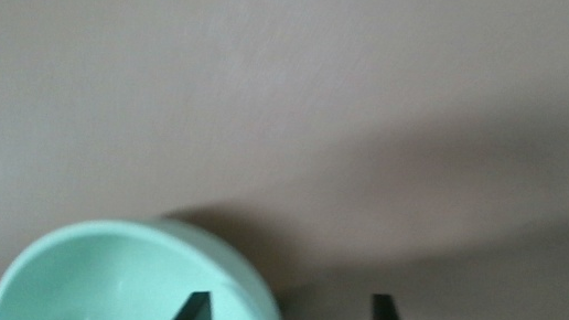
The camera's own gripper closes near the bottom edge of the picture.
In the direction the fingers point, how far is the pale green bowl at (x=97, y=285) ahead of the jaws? 5.1 cm
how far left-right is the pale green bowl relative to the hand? Left 10.3 cm
